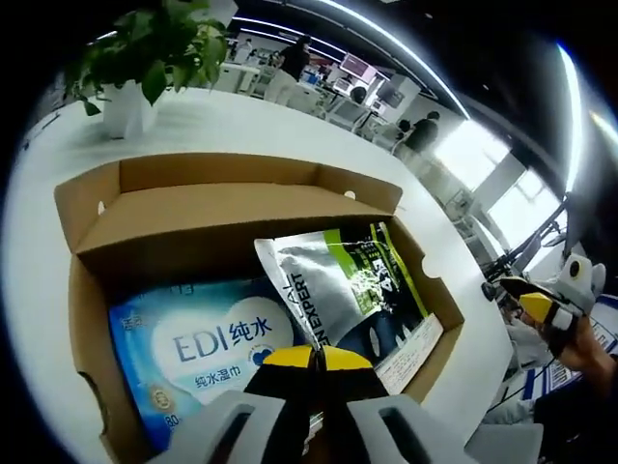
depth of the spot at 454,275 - 44.1 centimeters
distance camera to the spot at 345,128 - 230.5 centimeters
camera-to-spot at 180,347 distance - 9.8 centimeters
